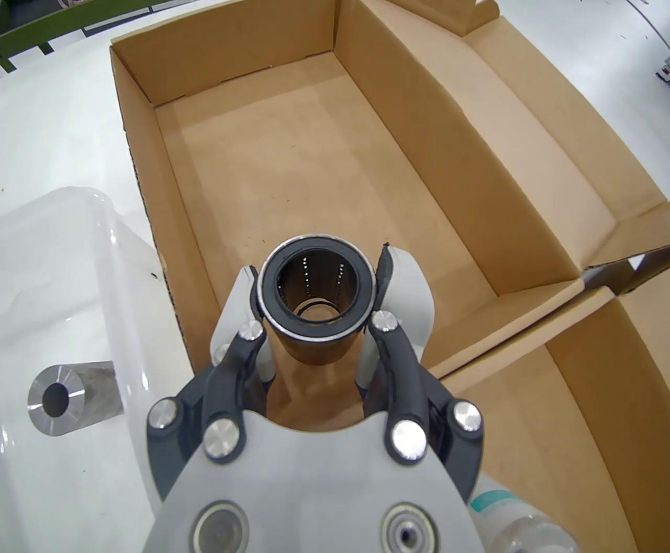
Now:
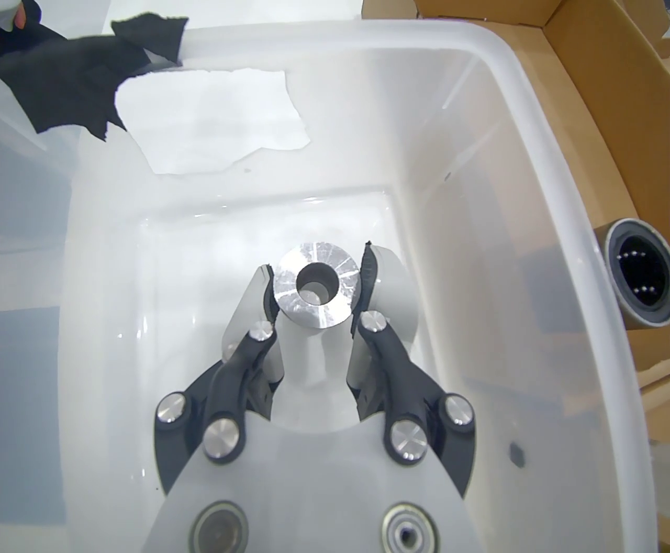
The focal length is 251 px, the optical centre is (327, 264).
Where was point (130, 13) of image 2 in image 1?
out of view
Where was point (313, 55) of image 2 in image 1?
out of view
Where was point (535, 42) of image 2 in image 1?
[324, 69]
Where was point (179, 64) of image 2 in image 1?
out of view
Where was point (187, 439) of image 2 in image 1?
on the gripper
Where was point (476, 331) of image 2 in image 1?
hidden
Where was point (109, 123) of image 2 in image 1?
out of view
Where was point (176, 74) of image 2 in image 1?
out of view
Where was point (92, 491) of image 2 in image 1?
out of view
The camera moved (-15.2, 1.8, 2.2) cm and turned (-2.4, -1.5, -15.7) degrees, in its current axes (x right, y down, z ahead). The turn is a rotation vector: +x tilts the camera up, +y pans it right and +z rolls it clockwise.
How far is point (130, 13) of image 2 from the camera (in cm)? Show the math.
Match in image 1: out of view, so can't triangulate
Depth ≈ 20.5 cm
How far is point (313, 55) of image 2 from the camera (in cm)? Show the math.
Match in image 1: out of view, so can't triangulate
Depth ≈ 8.4 cm
